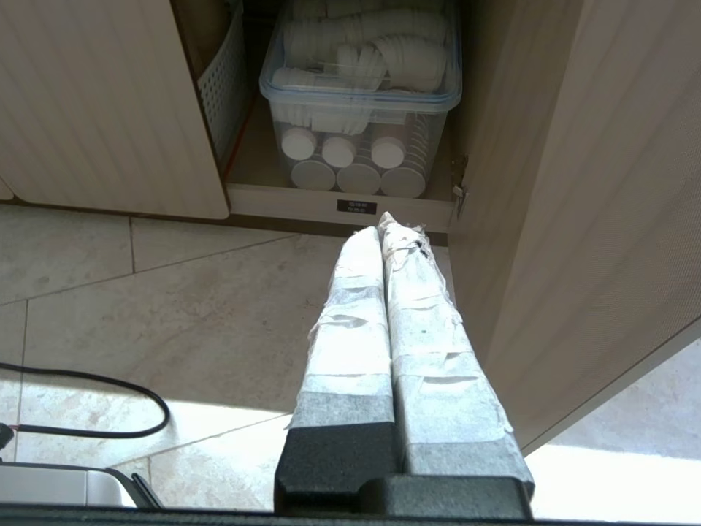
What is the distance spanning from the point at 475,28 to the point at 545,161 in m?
0.405

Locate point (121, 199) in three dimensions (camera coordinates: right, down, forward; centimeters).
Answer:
(-42.8, -11.8, 86.5)

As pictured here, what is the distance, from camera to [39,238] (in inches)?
35.89

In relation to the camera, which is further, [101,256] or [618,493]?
[101,256]

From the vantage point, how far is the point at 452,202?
82.2 cm

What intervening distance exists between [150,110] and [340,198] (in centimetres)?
33.5

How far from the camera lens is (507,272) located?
0.551 m

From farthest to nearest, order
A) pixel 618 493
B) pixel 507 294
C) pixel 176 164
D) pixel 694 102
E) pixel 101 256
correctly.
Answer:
pixel 101 256
pixel 176 164
pixel 618 493
pixel 507 294
pixel 694 102

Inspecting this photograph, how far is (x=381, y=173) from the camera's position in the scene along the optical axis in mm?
829

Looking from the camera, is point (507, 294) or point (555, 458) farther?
point (555, 458)

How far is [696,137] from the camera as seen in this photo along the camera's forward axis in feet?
0.830

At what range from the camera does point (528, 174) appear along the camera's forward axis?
49.3 centimetres

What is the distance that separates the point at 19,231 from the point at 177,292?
0.376m

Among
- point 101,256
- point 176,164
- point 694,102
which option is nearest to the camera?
point 694,102

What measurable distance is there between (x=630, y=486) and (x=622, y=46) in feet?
2.057

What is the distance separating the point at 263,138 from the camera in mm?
966

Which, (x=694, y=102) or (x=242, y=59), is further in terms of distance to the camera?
(x=242, y=59)

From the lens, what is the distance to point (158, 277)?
2.837 ft

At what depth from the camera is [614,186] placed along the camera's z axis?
1.109 ft

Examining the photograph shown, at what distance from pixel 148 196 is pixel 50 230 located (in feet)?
0.821

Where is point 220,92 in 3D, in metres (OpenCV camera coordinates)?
(-0.231, -0.302, 0.825)

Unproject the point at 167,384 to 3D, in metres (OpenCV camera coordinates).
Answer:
(-0.295, 0.196, 0.746)

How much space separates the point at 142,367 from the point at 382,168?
523mm
